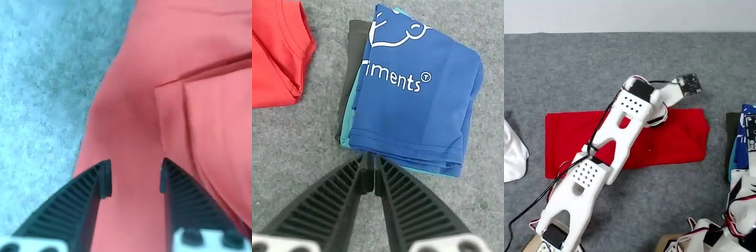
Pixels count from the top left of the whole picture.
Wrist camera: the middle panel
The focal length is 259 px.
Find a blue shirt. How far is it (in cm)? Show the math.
Pixel: (414, 94)
Endpoints: (357, 75), (472, 109)
Apparent size = sqrt((472 - 357)**2 + (109 - 75)**2) = 120 px
True size ~ 14.0 cm
Distance = focal length * true size / apparent size = 259 * 14.0 / 120 = 30.2 cm
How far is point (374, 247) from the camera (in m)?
0.291
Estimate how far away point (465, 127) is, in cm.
30.5
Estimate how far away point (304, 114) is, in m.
0.296
